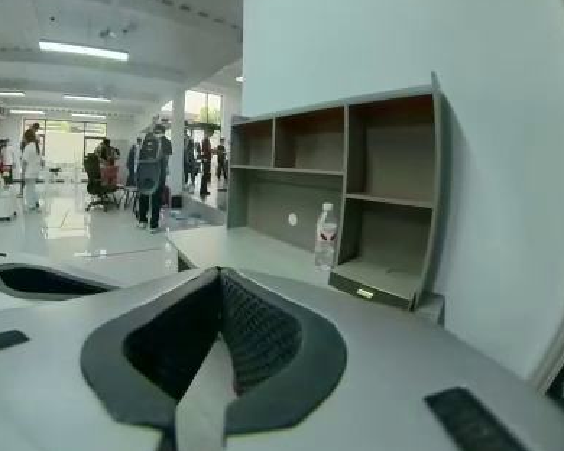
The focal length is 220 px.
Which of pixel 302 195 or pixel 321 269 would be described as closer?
pixel 321 269

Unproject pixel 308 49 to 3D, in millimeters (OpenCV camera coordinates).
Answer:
(155, -715, 747)

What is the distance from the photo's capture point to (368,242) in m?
0.778

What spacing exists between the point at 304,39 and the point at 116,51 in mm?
2640

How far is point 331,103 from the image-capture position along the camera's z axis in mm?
638

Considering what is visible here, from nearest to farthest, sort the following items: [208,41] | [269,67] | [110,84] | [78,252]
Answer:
[269,67] < [78,252] < [208,41] < [110,84]

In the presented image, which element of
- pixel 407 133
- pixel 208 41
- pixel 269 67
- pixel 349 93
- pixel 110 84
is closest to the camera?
pixel 407 133

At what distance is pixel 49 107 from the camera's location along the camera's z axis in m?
2.439

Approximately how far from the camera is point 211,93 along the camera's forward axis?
3.483 meters

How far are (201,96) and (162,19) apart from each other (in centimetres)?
202.4

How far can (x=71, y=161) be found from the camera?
318.2cm

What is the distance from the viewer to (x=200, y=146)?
382.1 centimetres

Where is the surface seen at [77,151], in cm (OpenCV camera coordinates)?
(-432.6, -136.1, 318.3)

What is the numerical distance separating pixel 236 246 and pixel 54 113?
5.272 meters

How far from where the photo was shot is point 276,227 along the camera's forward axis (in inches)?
41.60

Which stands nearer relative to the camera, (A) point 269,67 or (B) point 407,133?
(B) point 407,133

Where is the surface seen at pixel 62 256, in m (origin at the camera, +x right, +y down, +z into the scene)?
(-2.186, 0.494, 1.620)

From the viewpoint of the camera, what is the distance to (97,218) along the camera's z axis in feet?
9.082

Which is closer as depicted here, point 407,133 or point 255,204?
point 407,133

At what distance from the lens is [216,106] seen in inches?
143.14

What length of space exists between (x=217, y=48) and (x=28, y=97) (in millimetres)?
4401

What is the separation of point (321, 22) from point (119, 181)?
4764mm

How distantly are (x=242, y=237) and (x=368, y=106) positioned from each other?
0.742m
